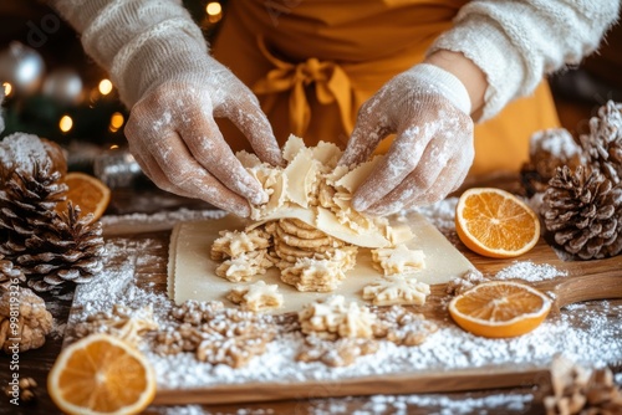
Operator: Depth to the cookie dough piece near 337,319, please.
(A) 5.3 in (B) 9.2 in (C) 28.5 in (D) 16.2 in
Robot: (C) 28.5 in
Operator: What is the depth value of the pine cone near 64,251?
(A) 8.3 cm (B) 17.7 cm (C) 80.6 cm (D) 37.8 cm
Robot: (C) 80.6 cm
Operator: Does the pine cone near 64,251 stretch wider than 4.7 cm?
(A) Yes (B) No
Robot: (A) Yes
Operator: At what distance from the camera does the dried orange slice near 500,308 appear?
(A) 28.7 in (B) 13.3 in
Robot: (A) 28.7 in
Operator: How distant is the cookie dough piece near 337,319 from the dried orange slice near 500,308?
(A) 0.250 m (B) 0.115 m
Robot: (B) 0.115 m
